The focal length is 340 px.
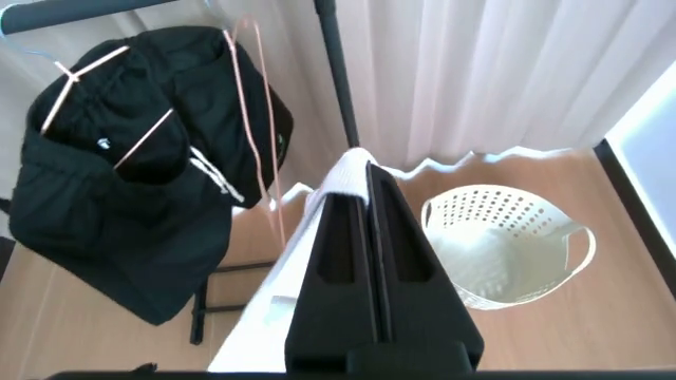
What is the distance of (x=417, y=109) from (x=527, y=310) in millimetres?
819

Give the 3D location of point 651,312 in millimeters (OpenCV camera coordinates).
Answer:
(1083, 418, 1162)

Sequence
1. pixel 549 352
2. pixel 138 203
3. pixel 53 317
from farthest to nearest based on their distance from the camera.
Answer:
pixel 53 317, pixel 549 352, pixel 138 203

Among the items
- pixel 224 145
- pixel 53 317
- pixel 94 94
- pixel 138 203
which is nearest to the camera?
pixel 94 94

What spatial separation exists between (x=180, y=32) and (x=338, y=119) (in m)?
0.70

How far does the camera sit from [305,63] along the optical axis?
0.98m

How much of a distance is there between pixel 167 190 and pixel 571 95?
1283mm

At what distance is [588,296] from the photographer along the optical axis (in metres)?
1.22

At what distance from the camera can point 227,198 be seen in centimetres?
73.2

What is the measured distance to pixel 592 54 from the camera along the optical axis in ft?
3.29

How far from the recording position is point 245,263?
147.8 cm

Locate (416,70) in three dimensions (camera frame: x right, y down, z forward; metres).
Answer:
(0.242, -0.349, 1.001)

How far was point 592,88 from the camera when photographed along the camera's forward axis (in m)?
1.14

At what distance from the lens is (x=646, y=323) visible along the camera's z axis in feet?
3.77

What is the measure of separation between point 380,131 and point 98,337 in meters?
1.43

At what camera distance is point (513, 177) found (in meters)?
1.49

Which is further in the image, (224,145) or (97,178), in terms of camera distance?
(224,145)

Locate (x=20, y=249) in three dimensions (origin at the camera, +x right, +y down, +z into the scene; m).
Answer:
(-1.551, 0.296, 1.704)

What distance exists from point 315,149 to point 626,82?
107.2cm

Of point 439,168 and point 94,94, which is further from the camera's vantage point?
point 439,168

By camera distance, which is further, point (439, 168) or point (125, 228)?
point (439, 168)

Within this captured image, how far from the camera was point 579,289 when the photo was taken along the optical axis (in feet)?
4.04

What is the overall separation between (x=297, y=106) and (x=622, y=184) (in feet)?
4.25
